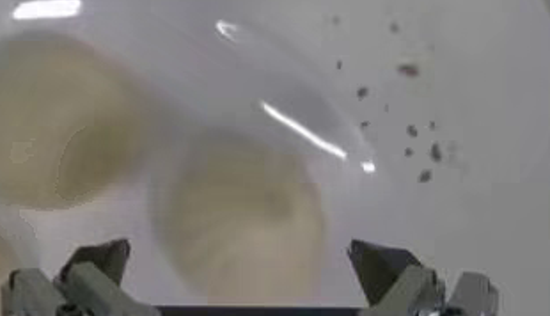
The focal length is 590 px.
- In this picture, how far from the camera is the spot at pixel <259, 144>?
1: 32.6 cm 2: 15.4 cm 3: 68.9 cm 4: 7.3 cm
- 1
- Check which of the spot at pixel <281, 268> and the spot at pixel <456, 50> is farther from the camera.
1: the spot at pixel <281, 268> 2: the spot at pixel <456, 50>
- 2
- Work out how far the spot at pixel <282, 260> is from the camera's viewpoint.
1: 21.8 cm 2: 30.8 cm
- 2
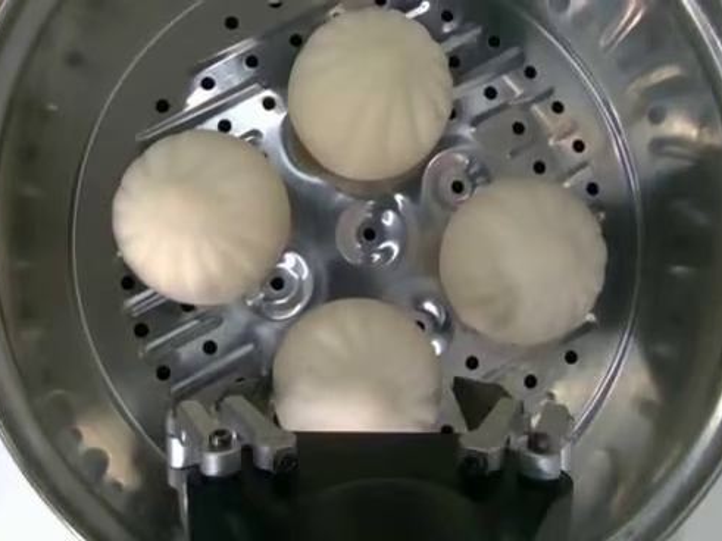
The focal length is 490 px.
- In this picture, how far from the camera is the spot at pixel <302, 415>?
1: 43.6 cm 2: 22.5 cm
- 2
- Check which of the spot at pixel <608, 137> and the spot at pixel <36, 225> is farther from the camera.
1: the spot at pixel <608, 137> 2: the spot at pixel <36, 225>
- 1
- Work out how far the spot at pixel <366, 290> is from the camera's viewpoint.
1: 8.0 cm 2: 14.0 cm 3: 24.5 cm
- 3
